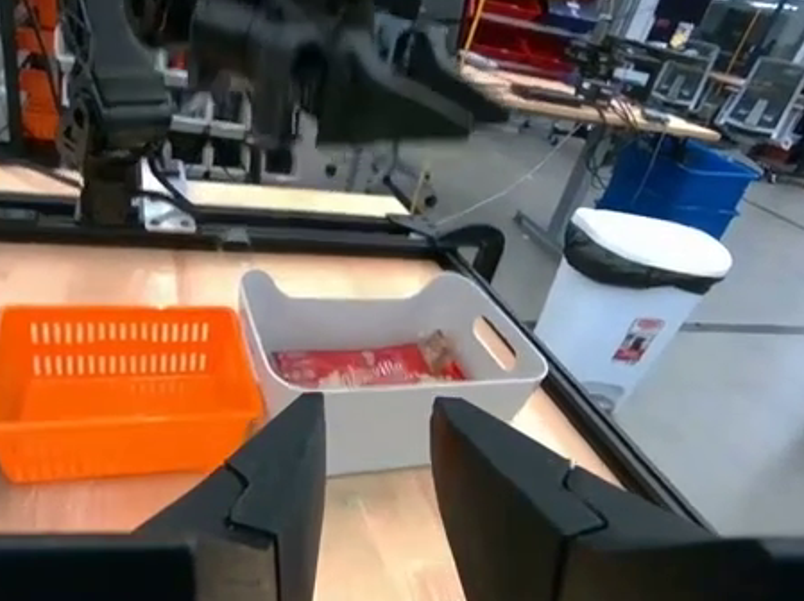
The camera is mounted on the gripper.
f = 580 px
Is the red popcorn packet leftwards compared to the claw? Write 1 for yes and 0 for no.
0
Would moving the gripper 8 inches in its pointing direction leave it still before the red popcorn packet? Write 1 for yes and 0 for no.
1
